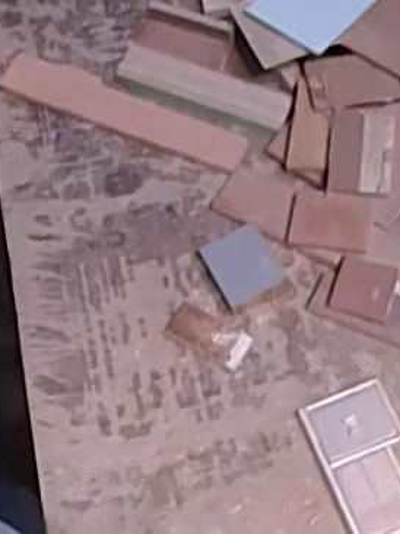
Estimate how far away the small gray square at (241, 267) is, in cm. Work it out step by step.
Edge pixels: (226, 233), (261, 302)
Physical size ≈ 6.2 cm
Apparent size = sqrt((261 - 226)^2 + (302 - 233)^2) = 77 px
Focal length ≈ 820 px
Depth = focal length * physical size / apparent size = 820 * 6.2 / 77 = 66.0 cm
